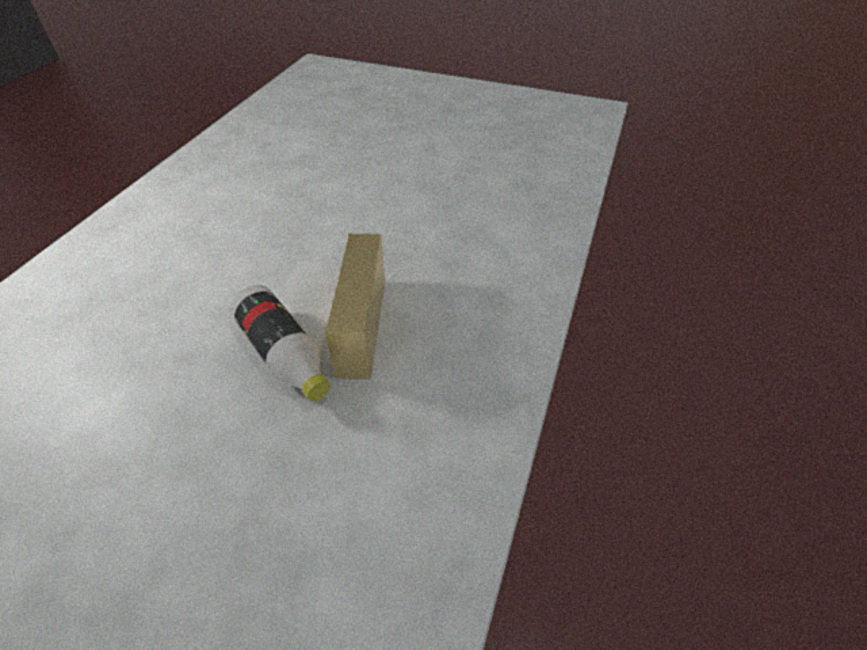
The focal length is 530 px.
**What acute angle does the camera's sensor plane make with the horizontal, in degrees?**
42 degrees.

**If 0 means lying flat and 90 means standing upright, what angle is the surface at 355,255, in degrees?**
0 degrees.

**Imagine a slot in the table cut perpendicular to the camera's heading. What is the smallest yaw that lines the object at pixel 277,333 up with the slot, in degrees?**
52 degrees.

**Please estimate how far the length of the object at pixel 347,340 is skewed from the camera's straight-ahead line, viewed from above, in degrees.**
2 degrees.

